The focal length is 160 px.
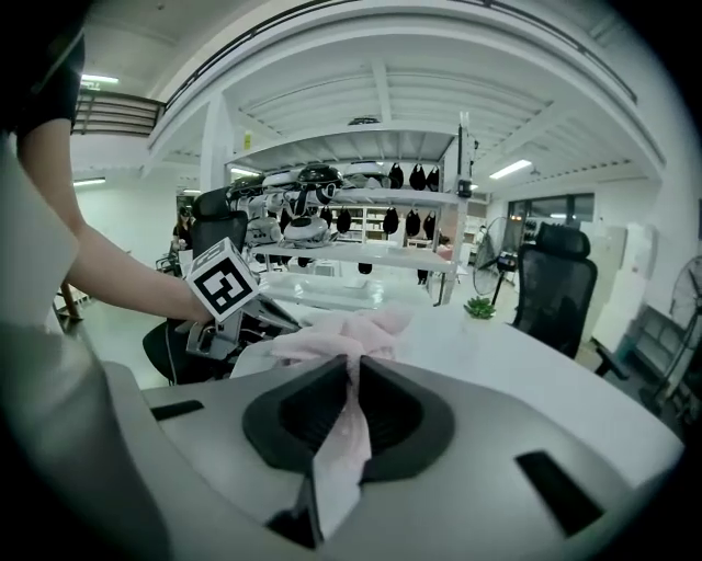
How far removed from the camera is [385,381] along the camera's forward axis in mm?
79

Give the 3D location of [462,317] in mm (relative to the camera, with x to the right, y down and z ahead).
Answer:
(300, 111, 404)

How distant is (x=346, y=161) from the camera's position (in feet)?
4.403

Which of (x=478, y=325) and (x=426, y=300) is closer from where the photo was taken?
(x=478, y=325)

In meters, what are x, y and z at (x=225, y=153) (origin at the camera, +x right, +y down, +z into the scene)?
(-1.175, -1.129, 1.065)

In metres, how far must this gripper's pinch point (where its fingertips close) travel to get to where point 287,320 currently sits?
0.180

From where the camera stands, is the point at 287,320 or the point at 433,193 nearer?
the point at 287,320

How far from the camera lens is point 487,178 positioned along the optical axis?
2.725 metres

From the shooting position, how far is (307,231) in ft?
3.841

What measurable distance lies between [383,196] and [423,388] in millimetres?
988

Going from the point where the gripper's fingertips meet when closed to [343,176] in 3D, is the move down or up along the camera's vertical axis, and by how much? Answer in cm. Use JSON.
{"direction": "up", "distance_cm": 69.2}

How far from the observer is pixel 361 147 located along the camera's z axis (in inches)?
41.91

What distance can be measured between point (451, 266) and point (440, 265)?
0.067 metres

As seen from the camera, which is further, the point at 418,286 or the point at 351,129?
the point at 418,286

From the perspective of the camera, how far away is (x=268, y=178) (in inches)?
41.95

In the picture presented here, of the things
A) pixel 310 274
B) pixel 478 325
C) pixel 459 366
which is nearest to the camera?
pixel 459 366

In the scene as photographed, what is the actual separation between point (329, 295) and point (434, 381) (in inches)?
50.16

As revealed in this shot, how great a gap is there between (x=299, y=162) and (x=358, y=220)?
14.224 ft

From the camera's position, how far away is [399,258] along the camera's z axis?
106.1 cm

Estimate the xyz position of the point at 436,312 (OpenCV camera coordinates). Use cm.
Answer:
(23.0, 10.0, 43.1)

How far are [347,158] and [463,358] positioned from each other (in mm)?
1648

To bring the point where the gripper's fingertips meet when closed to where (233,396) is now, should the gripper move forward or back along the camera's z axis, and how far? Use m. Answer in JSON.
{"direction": "back", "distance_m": 0.051}

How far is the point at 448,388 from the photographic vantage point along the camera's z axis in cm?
6.5

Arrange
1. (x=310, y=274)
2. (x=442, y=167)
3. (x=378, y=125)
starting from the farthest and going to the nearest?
1. (x=310, y=274)
2. (x=442, y=167)
3. (x=378, y=125)

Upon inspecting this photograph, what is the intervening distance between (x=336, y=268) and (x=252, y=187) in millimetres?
1368

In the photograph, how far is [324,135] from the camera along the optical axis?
846 millimetres

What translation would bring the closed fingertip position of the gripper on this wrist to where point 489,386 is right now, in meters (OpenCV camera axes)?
(0.230, 0.127, 0.089)
